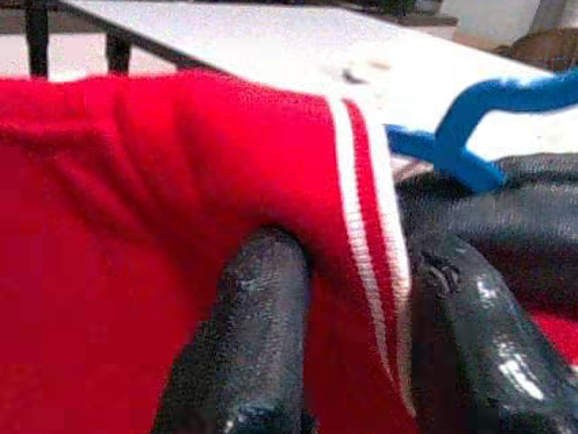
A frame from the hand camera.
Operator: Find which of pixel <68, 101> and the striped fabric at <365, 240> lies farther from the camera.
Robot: That's pixel <68, 101>.
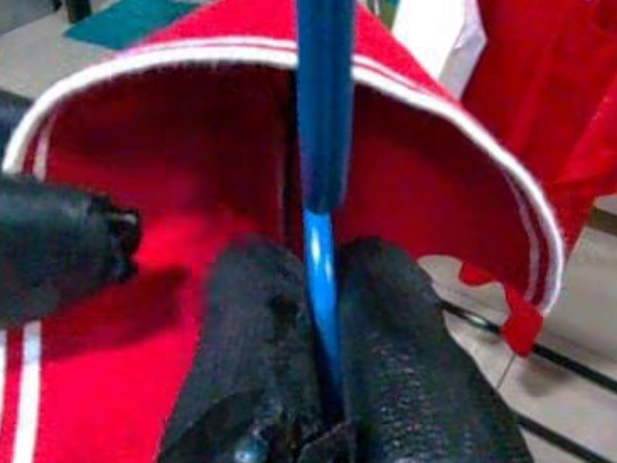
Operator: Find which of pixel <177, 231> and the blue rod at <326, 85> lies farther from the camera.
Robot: That's pixel <177, 231>.
